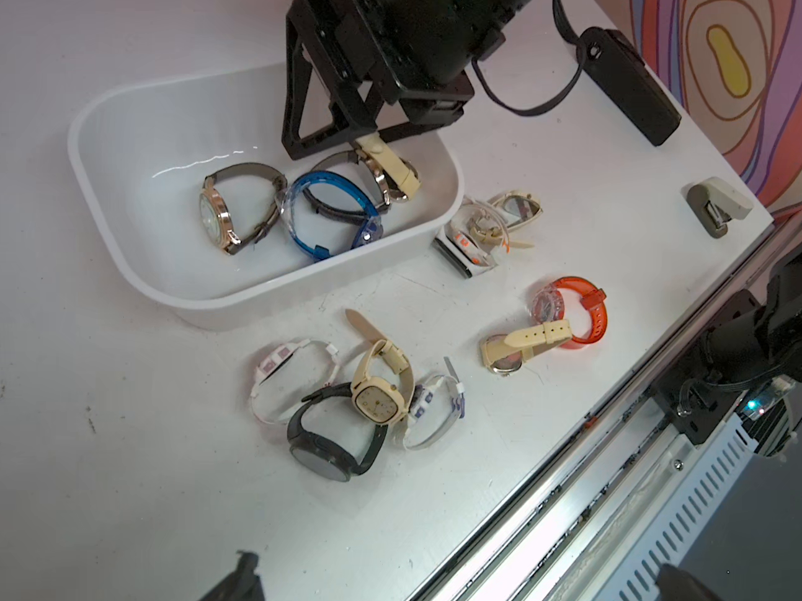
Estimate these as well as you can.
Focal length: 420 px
Which side of the blue watch at pixel 314,178 is its near side to the gripper, right or left, as the camera sees it? -> right
Panning which way, right or left, would bring the white storage box at pixel 157,135 through the centre of the view before it exits? -> left
